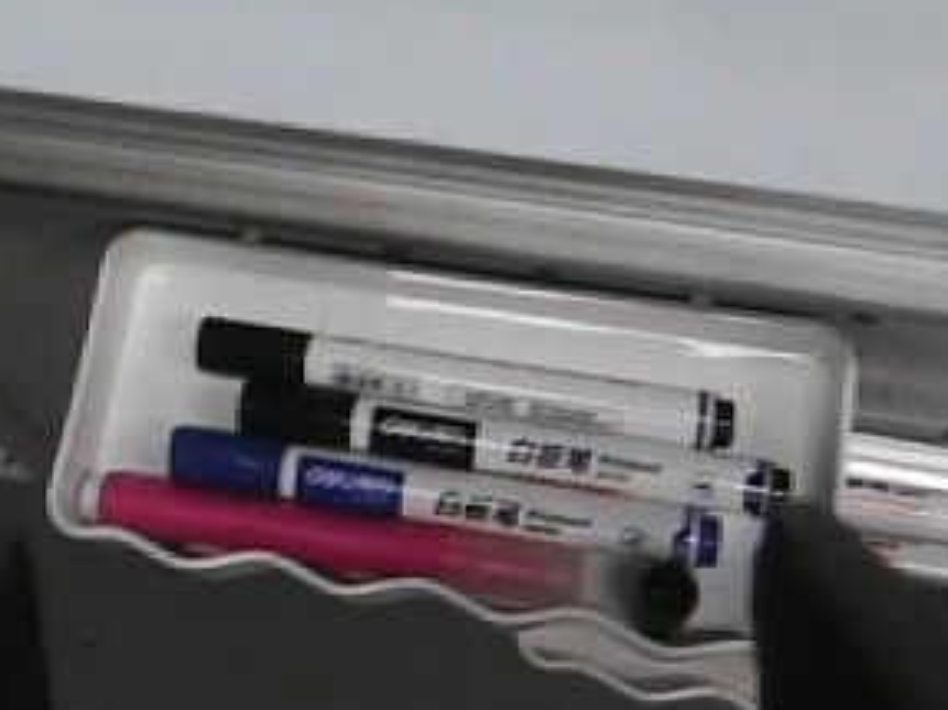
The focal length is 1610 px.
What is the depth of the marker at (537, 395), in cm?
42.5
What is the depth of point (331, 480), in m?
0.41
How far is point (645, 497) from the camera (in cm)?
40.7
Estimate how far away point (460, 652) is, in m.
1.06
